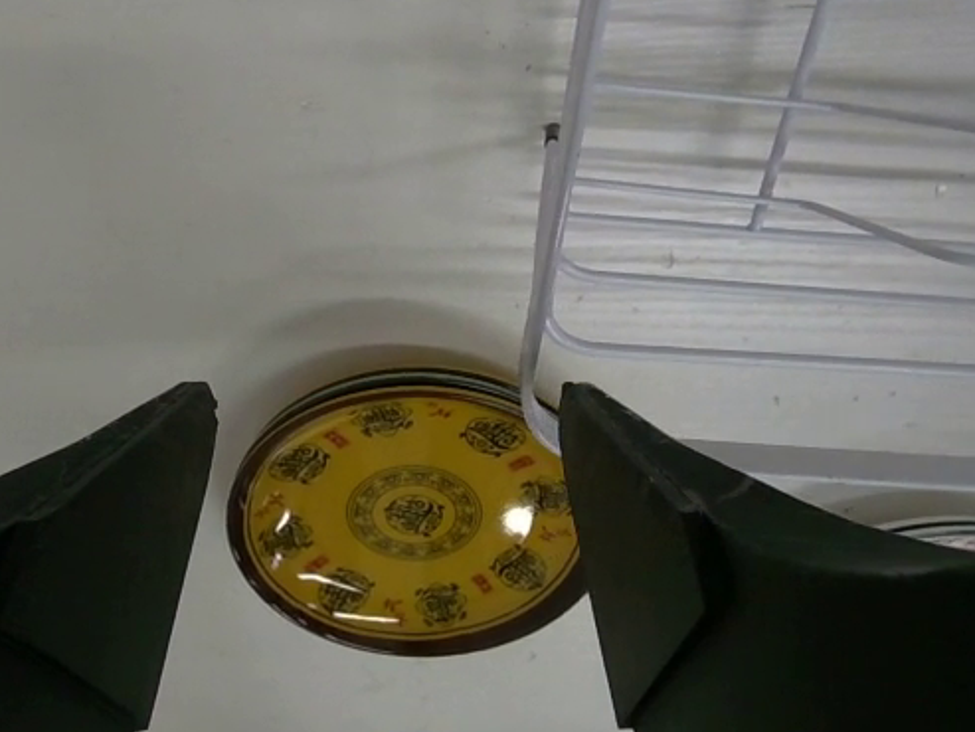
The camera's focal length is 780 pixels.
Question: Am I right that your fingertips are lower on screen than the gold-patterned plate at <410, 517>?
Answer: No.

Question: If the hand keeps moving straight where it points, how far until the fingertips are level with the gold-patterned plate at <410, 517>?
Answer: I'd say 0.053 m.

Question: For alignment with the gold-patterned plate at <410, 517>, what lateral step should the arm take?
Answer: 0.006 m right to line up with the gold-patterned plate at <410, 517>.

